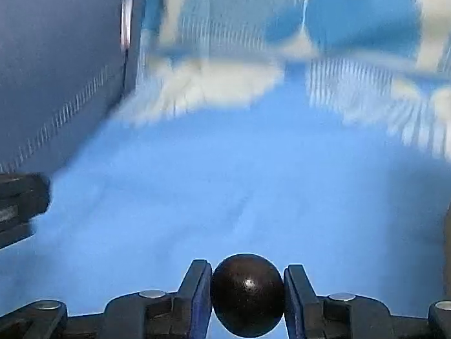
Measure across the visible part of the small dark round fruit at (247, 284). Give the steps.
True span ~ 2.4 cm
Opposite edges: (247, 253), (247, 337)
Apparent span = 337 - 253 = 84 px
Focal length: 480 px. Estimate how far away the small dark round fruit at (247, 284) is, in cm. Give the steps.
Distance = focal length * true span / apparent span = 480 * 2.4 / 84 = 13.7 cm
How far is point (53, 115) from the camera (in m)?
0.393
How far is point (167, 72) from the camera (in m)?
0.560
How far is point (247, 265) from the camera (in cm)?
13.3
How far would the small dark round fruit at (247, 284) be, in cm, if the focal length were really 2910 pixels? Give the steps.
Distance = focal length * true span / apparent span = 2910 * 2.4 / 84 = 83.1 cm
